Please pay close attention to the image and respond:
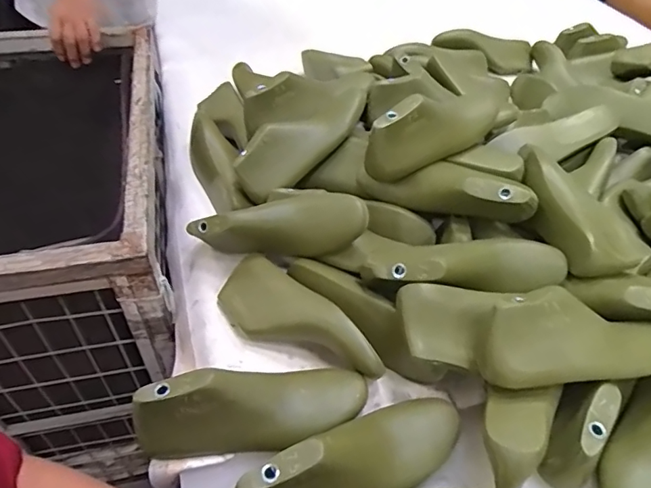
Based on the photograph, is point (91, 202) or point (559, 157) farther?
point (91, 202)

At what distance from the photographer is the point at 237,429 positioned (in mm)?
517

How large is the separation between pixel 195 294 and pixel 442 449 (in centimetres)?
37.2

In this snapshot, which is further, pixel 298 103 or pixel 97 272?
pixel 298 103

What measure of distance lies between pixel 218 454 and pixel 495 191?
445mm

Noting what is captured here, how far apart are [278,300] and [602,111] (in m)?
0.618

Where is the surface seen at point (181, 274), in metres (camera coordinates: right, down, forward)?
(-0.210, 0.044, 0.731)

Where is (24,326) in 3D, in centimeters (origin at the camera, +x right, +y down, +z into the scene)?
(-39.5, 10.8, 65.7)

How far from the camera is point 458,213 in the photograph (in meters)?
0.698

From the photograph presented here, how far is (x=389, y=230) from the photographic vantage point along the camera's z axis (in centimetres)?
71.3

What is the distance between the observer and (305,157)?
2.481 ft

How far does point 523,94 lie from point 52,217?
3.771 feet

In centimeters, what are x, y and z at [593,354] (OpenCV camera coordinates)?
(26.8, 11.1, 50.0)

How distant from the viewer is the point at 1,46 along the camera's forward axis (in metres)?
0.940

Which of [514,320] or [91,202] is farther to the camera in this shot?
[91,202]

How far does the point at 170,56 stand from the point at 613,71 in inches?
38.18

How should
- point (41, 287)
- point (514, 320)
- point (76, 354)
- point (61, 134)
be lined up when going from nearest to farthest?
point (514, 320) < point (41, 287) < point (76, 354) < point (61, 134)

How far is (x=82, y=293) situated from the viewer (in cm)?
61.9

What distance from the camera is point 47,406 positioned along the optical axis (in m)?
0.799

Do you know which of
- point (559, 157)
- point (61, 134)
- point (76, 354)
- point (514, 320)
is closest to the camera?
point (514, 320)

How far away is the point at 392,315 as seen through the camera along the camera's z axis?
58.6 centimetres

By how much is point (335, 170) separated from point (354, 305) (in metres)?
0.265

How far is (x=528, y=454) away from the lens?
1.447 ft
